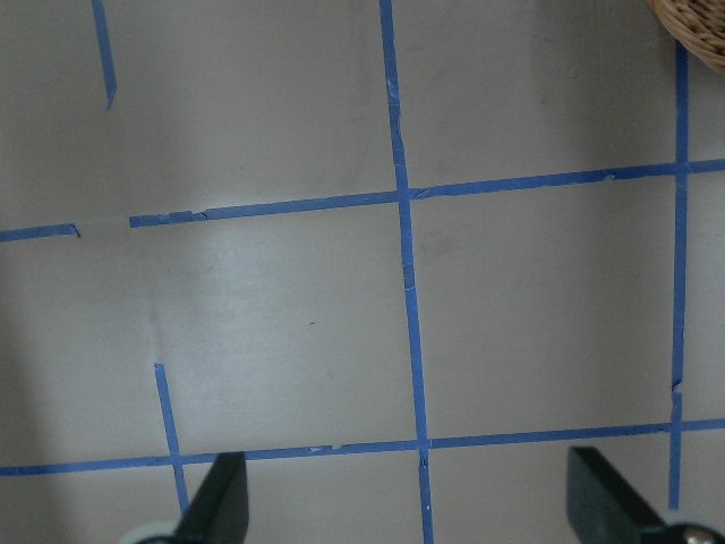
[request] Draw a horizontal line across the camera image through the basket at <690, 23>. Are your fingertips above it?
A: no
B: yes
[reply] A
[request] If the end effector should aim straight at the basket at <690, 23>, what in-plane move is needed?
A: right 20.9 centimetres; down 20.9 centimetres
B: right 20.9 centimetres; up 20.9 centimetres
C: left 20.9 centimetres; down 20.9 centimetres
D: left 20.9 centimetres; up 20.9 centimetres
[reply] B
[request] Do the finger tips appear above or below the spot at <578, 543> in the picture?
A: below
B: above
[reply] B
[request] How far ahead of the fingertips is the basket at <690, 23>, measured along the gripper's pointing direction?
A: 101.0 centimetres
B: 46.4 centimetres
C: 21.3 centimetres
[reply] C
